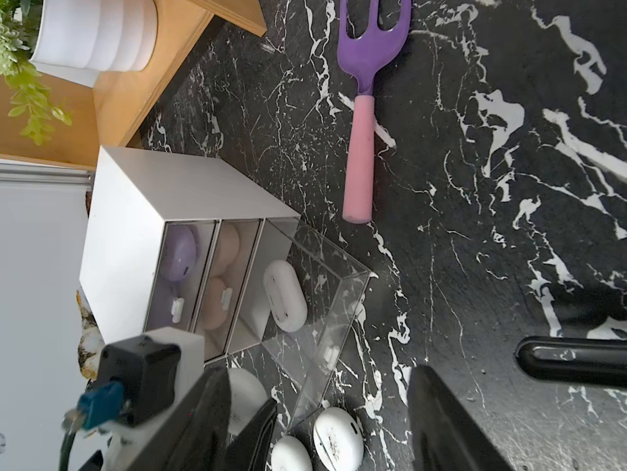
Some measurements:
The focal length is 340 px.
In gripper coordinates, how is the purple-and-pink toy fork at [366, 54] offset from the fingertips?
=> Move 3.9cm to the right, 5.2cm up and 25.8cm forward.
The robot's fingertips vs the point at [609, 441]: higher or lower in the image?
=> The robot's fingertips are higher in the image.
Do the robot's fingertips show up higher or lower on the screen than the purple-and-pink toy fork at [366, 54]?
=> The robot's fingertips are lower in the 2D image.
